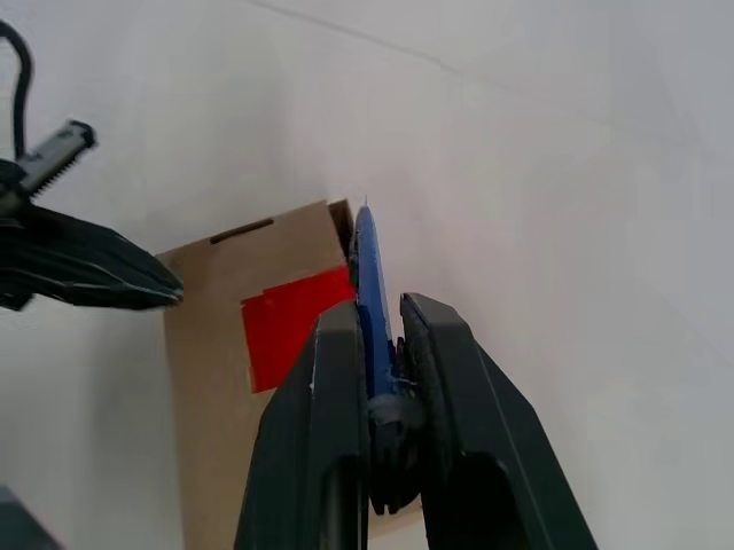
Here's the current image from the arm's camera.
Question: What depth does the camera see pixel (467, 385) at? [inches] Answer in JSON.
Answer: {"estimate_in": 2.6}

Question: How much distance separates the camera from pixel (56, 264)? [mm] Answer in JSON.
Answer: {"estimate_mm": 177}

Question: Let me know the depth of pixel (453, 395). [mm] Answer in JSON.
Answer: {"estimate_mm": 64}

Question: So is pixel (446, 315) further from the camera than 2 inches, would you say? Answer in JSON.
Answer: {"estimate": true}

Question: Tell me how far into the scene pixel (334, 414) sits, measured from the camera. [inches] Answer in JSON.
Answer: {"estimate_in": 2.4}

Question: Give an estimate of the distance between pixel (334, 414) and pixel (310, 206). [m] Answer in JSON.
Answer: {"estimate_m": 0.150}

